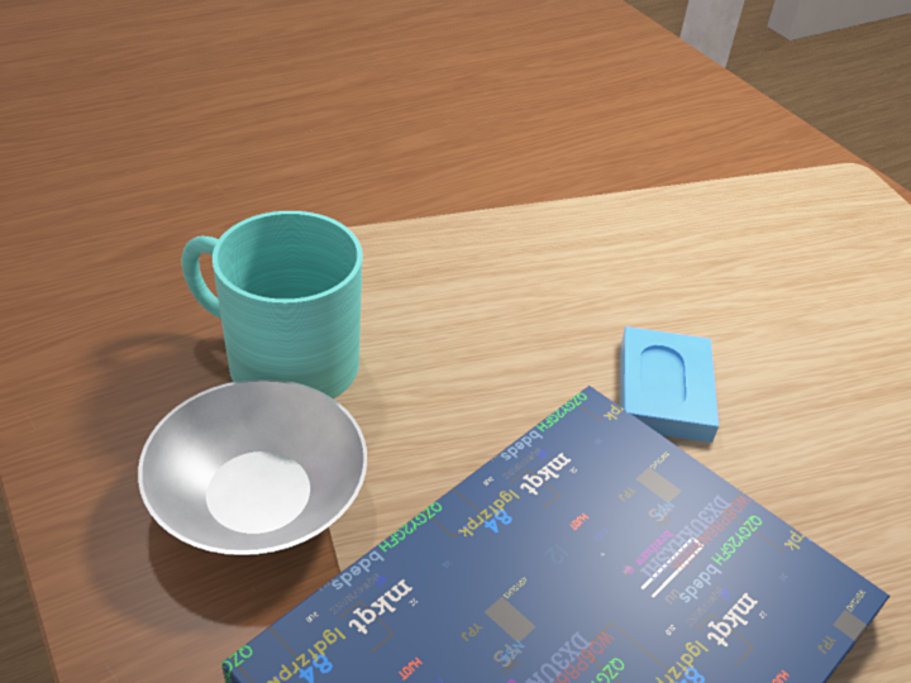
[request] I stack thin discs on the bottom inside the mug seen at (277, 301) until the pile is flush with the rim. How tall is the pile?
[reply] 3.1 inches
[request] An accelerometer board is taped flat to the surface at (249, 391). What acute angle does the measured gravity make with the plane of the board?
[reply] 35°
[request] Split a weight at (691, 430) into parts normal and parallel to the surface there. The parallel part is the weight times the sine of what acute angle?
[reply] 90°
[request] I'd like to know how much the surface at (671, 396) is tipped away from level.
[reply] 0°
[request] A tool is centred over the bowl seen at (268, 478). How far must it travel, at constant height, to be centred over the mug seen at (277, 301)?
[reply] 4.1 inches
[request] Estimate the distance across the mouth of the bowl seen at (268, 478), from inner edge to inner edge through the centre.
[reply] 4.4 inches
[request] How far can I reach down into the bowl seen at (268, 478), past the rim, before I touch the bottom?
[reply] 1.0 inches
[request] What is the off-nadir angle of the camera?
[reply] 47°
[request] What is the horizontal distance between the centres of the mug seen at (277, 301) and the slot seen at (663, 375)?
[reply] 8.9 inches
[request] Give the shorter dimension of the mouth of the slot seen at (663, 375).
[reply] 1.1 inches
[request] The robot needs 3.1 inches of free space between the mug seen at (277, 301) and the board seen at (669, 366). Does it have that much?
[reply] Yes
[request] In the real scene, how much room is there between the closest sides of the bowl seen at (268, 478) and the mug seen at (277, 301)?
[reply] 0.2 inches
